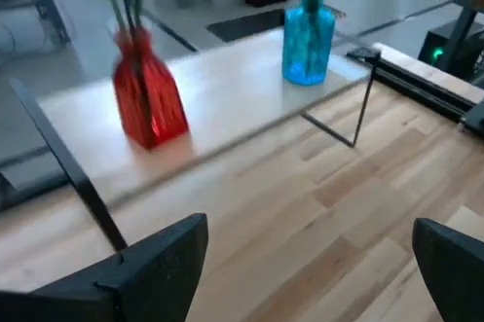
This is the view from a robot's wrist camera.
Determine whether the red vase at (153, 118) is wider than 100mm.
a: Yes
b: No
b: No
The length of the red vase at (153, 118) is what?
a: 61mm
b: 293mm
c: 103mm
d: 174mm
c: 103mm
Can you tell me whether the blue vase at (309, 19) or the red vase at (153, 118) is closer to the camera?
a: the red vase
b: the blue vase
a: the red vase
